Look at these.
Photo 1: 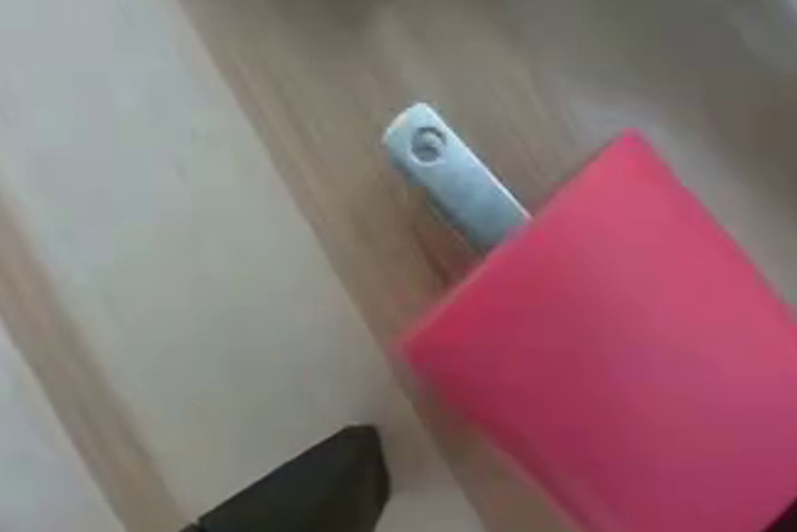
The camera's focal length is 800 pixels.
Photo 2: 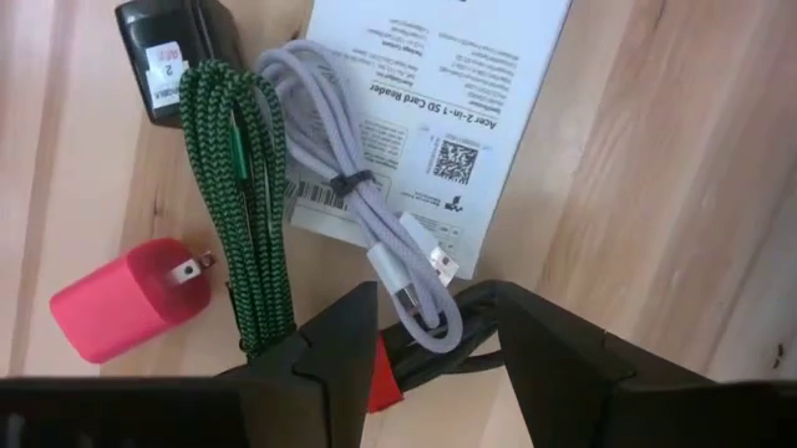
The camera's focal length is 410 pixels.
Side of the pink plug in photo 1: right.
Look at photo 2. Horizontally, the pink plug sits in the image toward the left.
